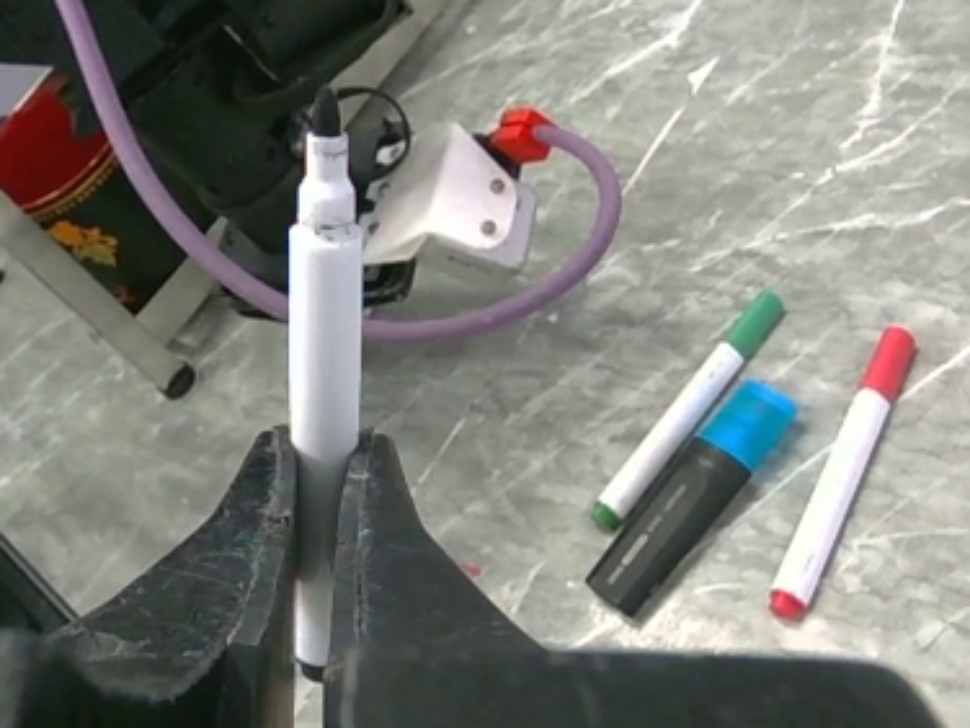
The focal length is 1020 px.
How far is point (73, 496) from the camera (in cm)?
59.5
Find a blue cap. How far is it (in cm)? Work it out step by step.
Location: (746, 429)
Opposite edges: (728, 452), (775, 390)
Apparent span = √((775 − 728)² + (452 − 390)²) = 78 px
Real span ≈ 3.1 cm
Distance = focal length × real span ÷ apparent span = 1020 × 3.1 ÷ 78 = 40.5 cm
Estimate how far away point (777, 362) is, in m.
0.419
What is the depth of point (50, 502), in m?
0.603
